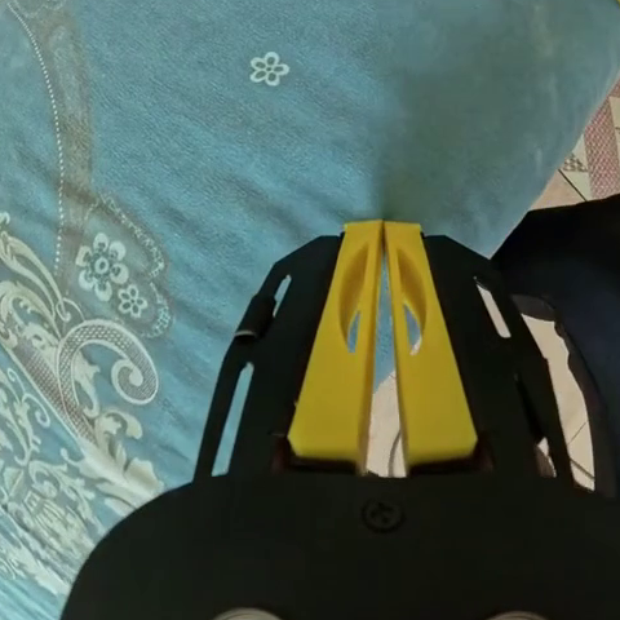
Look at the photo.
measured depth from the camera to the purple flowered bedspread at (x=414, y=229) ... purple flowered bedspread not visible
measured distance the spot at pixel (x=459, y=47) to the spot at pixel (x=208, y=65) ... 18.0 cm
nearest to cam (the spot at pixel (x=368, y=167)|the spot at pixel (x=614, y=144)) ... the spot at pixel (x=368, y=167)
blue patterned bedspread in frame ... true
